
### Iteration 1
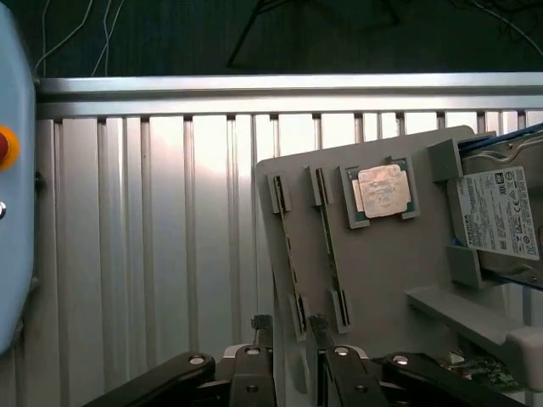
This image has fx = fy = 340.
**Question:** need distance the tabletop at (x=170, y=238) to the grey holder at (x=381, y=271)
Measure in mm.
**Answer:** About 196 mm


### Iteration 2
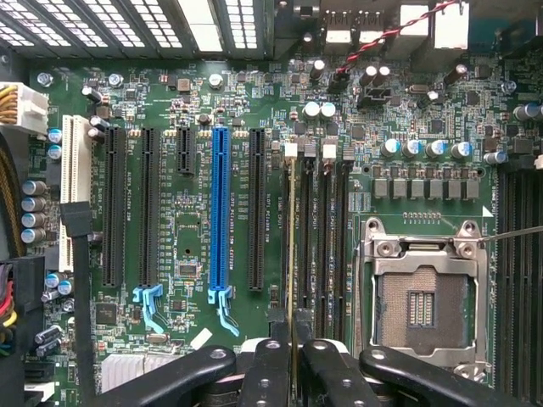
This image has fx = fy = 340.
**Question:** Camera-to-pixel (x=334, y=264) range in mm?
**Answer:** About 192 mm

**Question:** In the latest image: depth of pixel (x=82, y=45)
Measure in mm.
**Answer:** About 181 mm

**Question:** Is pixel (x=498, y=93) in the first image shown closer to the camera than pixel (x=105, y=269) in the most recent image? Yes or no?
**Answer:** No

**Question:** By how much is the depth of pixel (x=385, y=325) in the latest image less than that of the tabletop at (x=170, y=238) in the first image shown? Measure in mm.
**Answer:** 118 mm

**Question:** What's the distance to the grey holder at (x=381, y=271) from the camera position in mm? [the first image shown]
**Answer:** About 304 mm

